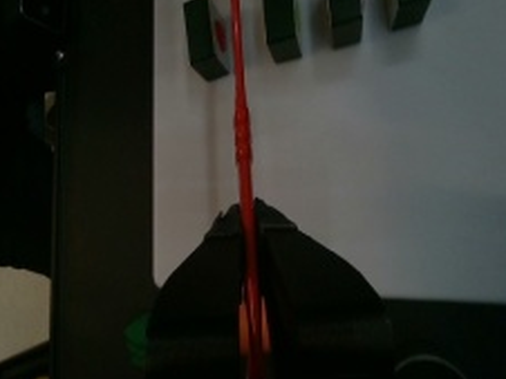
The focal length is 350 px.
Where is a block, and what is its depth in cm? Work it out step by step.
Pixel: (280, 14)
Edges: (264, 18), (295, 15)
Span in the image = sqrt((295 - 264)^2 + (18 - 15)^2) = 31 px
Physical span: about 2.2 cm
Distance = focal length * physical span / span in the image = 350 * 2.2 / 31 = 24.8 cm
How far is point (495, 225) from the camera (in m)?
0.23
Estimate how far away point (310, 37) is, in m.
0.28
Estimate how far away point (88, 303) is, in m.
0.33
